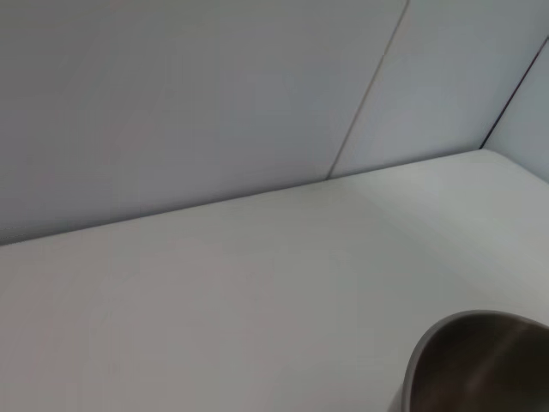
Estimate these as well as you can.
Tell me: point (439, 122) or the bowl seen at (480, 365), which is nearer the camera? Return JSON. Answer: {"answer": "bowl seen at (480, 365)"}
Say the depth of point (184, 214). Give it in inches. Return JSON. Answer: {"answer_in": 17}
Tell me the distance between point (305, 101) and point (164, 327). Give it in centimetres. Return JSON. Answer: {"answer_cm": 24}
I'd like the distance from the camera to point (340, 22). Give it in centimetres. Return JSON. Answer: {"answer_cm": 43}
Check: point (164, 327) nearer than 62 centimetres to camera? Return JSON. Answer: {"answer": true}
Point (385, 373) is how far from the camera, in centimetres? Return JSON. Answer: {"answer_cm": 36}
